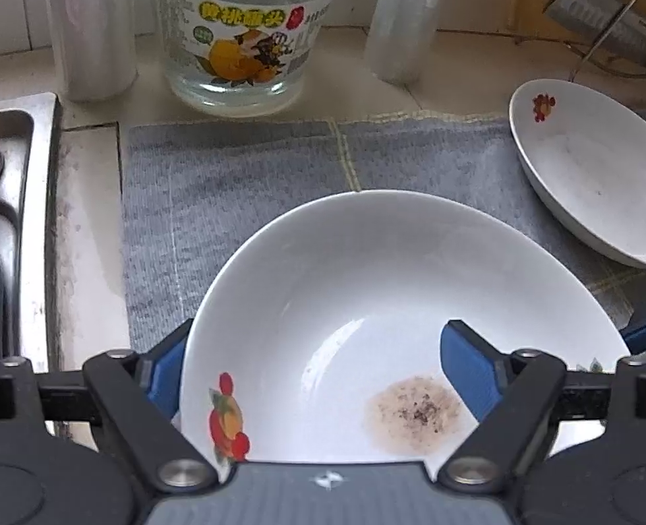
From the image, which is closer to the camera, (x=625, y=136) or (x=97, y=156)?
(x=97, y=156)

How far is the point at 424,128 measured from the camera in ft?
1.013

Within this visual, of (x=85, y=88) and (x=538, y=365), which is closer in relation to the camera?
(x=538, y=365)

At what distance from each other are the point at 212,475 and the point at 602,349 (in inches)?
6.74

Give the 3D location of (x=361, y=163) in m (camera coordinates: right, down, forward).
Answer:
(0.022, -0.057, 0.281)

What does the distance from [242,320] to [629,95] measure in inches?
19.40

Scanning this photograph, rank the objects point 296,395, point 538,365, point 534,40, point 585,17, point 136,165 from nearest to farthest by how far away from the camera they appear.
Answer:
point 538,365 → point 296,395 → point 136,165 → point 585,17 → point 534,40

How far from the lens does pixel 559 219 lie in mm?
270

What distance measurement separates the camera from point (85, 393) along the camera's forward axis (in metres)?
0.091

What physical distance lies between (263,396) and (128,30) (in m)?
0.237

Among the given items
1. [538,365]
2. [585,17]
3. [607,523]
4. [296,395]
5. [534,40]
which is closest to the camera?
[607,523]

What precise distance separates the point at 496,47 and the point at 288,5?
10.98 inches

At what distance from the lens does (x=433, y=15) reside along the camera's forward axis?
308 mm

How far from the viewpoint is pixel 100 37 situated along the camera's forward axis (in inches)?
9.77

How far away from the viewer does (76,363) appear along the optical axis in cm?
18.4

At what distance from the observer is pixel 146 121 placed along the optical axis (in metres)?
0.273

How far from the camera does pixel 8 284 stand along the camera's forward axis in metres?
0.202

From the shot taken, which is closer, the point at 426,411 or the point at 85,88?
the point at 426,411

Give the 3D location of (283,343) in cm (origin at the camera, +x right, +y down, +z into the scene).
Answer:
(-1.3, 2.7, 16.4)

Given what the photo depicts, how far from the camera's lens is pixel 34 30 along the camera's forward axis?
28.7cm

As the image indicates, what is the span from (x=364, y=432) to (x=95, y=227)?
0.160 metres

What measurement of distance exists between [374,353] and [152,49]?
0.270 metres

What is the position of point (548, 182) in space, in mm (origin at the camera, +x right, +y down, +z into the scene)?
(152, -51, 305)
